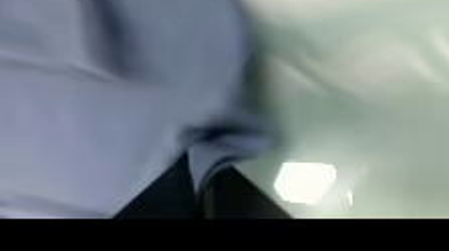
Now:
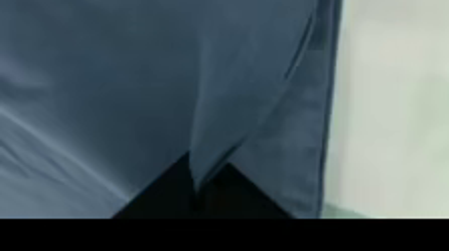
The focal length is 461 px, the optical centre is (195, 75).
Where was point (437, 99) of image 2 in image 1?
out of view
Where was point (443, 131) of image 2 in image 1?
out of view
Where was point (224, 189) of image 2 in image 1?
on the gripper
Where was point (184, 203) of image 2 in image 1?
on the gripper
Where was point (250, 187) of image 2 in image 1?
on the gripper
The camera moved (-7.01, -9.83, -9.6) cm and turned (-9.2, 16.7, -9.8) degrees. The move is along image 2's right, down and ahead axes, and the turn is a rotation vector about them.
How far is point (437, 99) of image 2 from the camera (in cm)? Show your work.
Same point in image 1: out of view, so can't triangulate
Depth ~ 18.7 cm
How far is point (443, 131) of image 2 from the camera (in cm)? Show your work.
Same point in image 1: out of view, so can't triangulate
Depth ~ 19.2 cm
